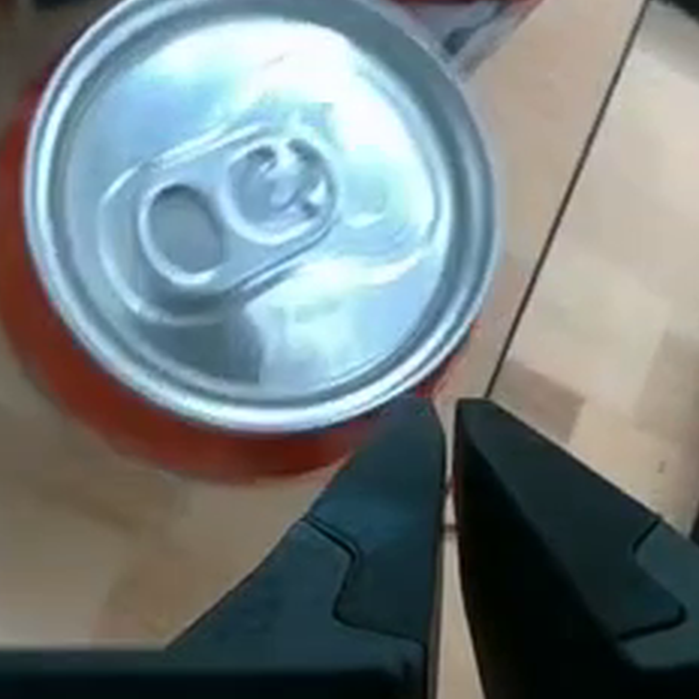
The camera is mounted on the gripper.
If the two vertical halves of the frame changed places, would the orange can located at column 242, row 203 be found to the left of the centre line? -> no
Which side border of the image, right or left, has less space between it and the orange can located at column 242, row 203? -> left
